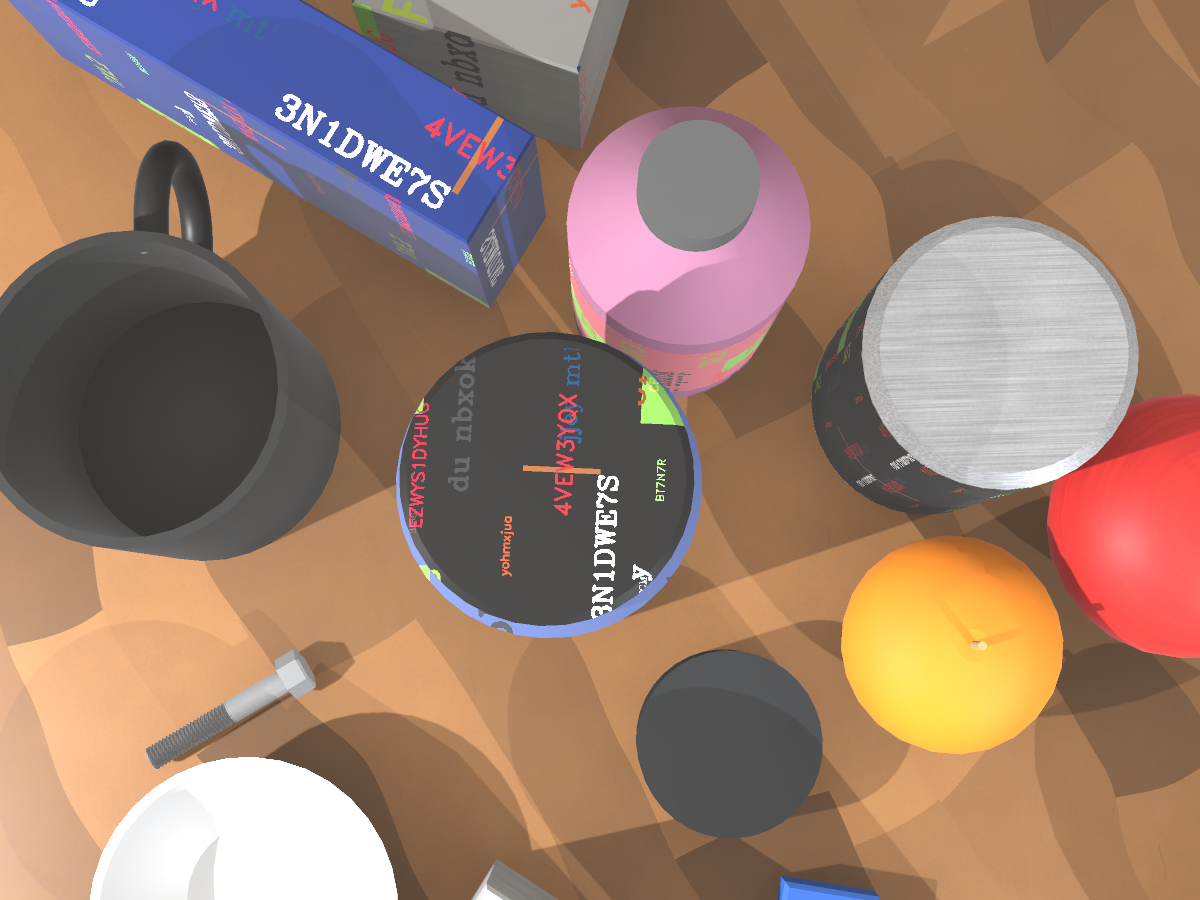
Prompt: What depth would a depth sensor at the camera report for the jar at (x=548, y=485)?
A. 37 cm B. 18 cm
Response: A

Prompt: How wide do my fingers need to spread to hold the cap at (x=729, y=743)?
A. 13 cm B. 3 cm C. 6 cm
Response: C

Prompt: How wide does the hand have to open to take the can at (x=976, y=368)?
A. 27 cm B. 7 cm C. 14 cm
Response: B

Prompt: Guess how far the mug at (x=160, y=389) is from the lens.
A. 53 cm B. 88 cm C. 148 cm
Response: A

